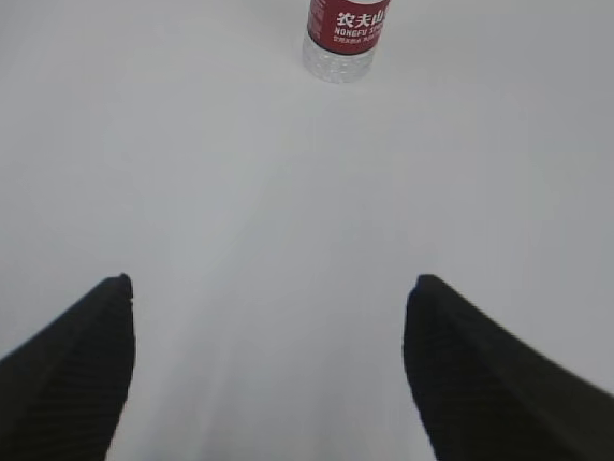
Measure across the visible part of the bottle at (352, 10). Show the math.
True size ≈ 6.1 cm
Endpoints: (309, 3), (385, 16)
Apparent size = √((385 - 309)² + (16 - 3)²) = 77 px
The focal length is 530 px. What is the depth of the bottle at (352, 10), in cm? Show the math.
Distance = focal length · true size / apparent size = 530 · 6.1 / 77 = 42.0 cm
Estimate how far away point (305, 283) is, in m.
0.36
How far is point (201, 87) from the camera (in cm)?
44.6
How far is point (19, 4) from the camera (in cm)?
48.3
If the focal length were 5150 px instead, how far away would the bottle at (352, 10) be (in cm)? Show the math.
Distance = focal length · true size / apparent size = 5150 · 6.1 / 77 = 408.0 cm
